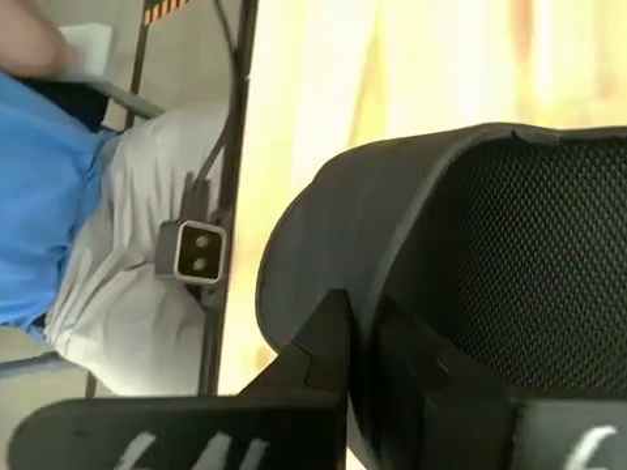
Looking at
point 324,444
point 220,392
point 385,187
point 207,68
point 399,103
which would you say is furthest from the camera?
point 207,68

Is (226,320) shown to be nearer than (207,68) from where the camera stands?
Yes

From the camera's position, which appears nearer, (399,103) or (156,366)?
(399,103)

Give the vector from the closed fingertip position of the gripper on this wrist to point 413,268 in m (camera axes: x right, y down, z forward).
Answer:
(0.021, -0.008, 0.029)

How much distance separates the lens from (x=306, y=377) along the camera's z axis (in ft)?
0.20

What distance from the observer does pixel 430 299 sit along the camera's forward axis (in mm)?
138

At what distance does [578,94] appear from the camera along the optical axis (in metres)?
0.23

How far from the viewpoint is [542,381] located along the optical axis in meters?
0.13

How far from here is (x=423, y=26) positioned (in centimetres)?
29.0

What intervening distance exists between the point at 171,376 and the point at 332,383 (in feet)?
2.38

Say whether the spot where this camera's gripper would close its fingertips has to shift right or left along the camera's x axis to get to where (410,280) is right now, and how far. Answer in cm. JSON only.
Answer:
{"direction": "right", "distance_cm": 2.0}

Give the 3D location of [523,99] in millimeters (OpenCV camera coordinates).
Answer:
(124, -80, 246)

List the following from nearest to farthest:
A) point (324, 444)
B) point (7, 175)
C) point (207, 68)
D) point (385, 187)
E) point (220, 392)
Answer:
1. point (324, 444)
2. point (385, 187)
3. point (220, 392)
4. point (7, 175)
5. point (207, 68)

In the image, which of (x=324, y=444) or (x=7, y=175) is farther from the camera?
(x=7, y=175)

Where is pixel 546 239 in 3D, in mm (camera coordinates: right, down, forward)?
(69, 1, 124)

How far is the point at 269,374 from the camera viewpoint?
6.4 centimetres

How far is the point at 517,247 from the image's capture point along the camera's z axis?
128mm

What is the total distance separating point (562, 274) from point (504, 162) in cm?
3.7

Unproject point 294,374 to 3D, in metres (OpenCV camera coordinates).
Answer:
(-0.003, 0.021, 0.063)

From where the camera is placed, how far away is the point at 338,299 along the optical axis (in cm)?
9.7

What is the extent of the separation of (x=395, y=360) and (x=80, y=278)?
815 mm

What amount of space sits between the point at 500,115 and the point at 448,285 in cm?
16.0

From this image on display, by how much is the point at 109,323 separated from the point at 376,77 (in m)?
0.65

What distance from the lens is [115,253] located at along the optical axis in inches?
30.05

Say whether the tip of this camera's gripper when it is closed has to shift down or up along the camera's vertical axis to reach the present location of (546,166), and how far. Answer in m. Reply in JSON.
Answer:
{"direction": "up", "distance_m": 0.039}

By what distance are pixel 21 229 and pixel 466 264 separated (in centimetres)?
78.4

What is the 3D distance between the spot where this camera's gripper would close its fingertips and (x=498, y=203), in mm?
56
